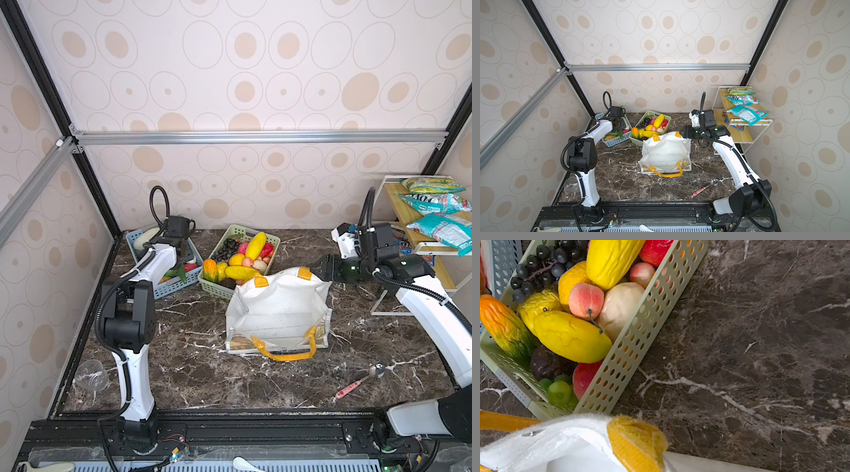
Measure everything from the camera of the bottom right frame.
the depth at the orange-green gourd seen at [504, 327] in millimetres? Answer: 367 mm
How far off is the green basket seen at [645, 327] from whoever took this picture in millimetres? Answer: 351 mm
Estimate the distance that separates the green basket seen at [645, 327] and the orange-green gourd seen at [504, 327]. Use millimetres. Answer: 187 mm
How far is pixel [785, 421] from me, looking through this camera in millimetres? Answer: 317 mm
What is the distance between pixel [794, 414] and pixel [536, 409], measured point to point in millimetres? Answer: 282 mm
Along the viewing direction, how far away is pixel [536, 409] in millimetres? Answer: 327 mm
